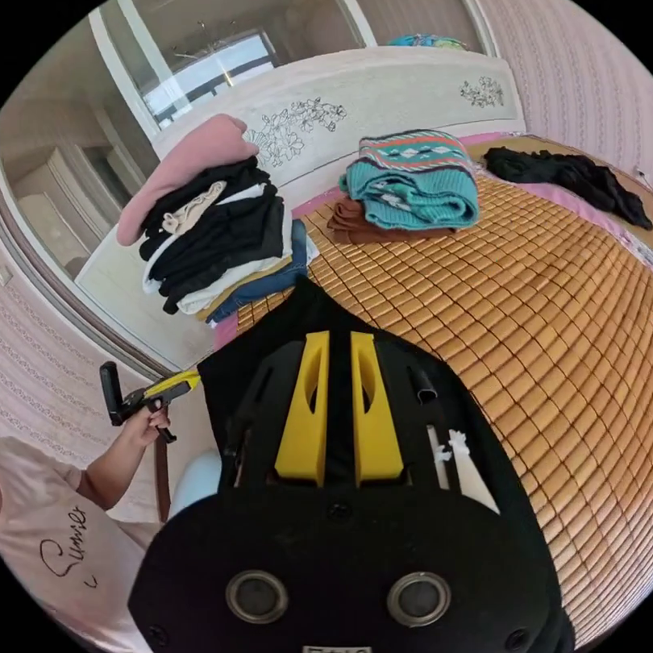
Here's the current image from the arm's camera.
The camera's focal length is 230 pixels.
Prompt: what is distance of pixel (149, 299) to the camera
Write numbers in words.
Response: Nine hundred forty-seven millimetres.

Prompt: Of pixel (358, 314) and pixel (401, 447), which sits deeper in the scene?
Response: Pixel (358, 314).

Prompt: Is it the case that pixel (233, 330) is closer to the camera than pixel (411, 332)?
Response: No.

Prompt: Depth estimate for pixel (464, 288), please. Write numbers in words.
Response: Three hundred fourteen millimetres.

